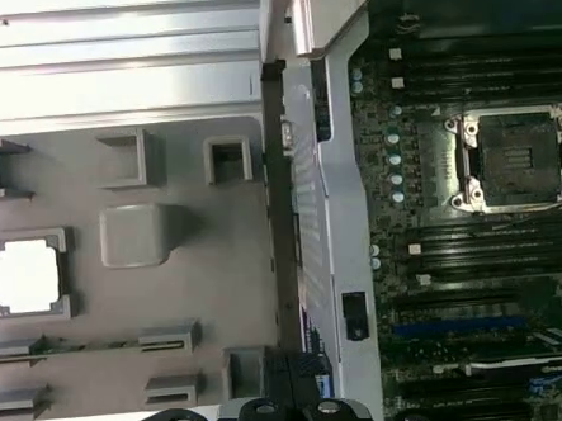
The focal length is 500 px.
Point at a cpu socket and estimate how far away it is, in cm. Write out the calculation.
Position in the image: (522, 161)
Edge pixels: (516, 108), (524, 209)
Apparent size = √((524 - 516)² + (209 - 108)²) = 101 px
True size ≈ 7.3 cm
Distance from the camera = focal length · true size / apparent size = 500 · 7.3 / 101 = 36.1 cm
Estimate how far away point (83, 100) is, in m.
0.375
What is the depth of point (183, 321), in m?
0.364
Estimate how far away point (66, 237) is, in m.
0.359
